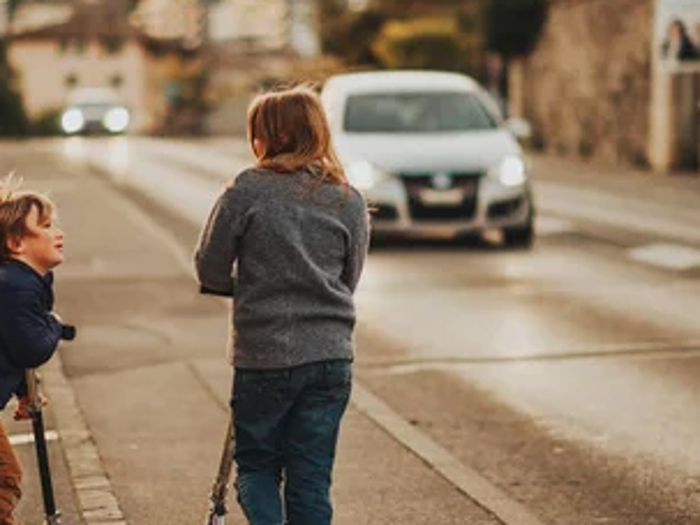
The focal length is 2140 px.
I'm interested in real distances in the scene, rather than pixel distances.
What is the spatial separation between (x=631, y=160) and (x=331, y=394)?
1478 inches

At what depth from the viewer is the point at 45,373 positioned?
38.8 feet

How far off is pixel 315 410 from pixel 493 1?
46.4m

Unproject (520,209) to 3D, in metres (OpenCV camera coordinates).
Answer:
(1.63, -0.51, 20.48)

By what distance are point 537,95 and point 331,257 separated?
4607 centimetres

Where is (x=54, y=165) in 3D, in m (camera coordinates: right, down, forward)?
(-5.36, -1.76, 38.64)

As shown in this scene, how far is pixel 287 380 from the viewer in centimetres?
589

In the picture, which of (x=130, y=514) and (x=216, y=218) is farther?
(x=130, y=514)

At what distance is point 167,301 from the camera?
15.7 metres

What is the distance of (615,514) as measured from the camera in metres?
7.88

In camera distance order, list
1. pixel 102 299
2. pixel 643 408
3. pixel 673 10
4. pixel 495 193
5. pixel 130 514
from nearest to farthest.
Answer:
pixel 130 514, pixel 643 408, pixel 102 299, pixel 495 193, pixel 673 10

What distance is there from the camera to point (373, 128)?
21.6m

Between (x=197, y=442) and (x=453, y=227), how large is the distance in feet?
35.6

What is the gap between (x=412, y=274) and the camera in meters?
17.7

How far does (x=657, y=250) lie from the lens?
66.3 ft

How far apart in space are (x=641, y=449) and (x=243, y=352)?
377 centimetres

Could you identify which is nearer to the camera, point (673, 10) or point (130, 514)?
point (130, 514)

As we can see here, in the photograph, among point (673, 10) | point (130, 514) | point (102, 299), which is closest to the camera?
point (130, 514)

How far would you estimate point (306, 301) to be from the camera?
19.5ft

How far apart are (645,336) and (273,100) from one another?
25.9 feet

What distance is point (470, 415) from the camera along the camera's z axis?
10319 millimetres

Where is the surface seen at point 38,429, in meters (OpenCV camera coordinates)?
(-0.91, 0.48, 6.19)

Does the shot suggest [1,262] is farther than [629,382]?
No
